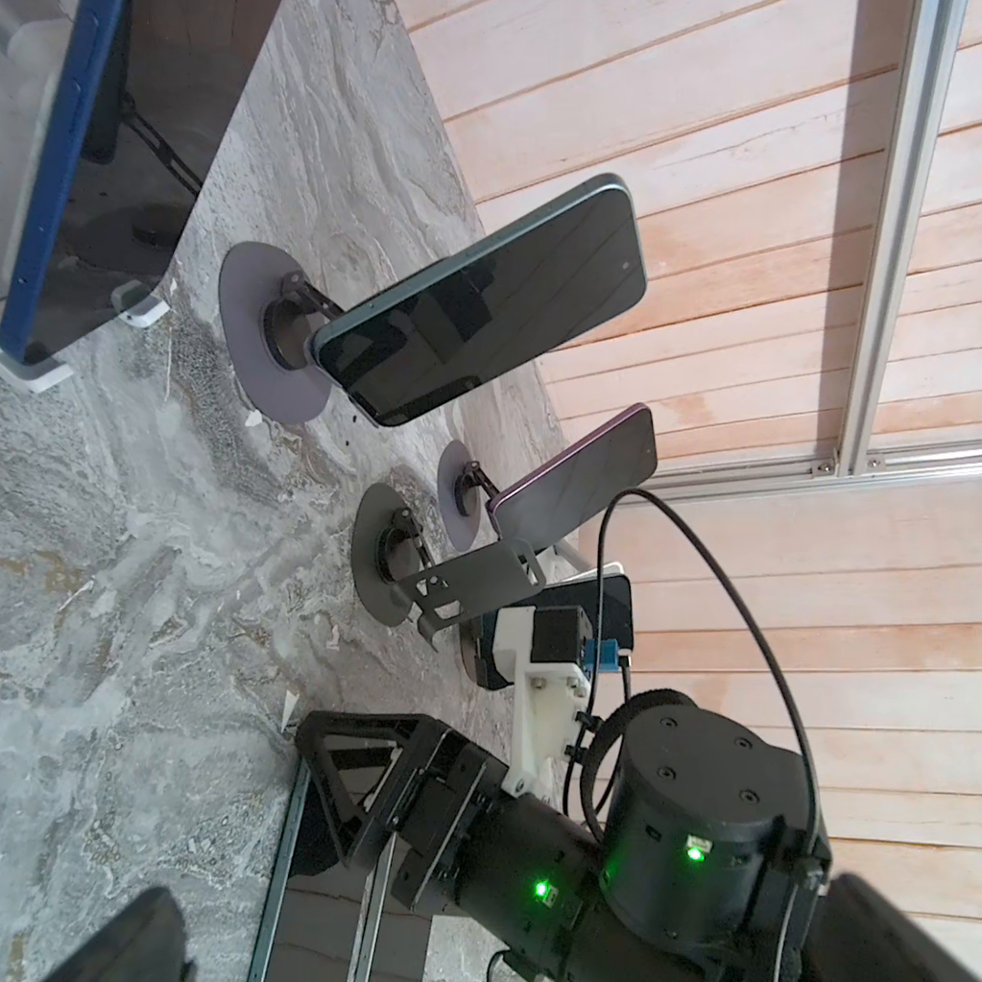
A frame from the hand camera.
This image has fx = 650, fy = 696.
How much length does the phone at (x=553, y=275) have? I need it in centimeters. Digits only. 14.5
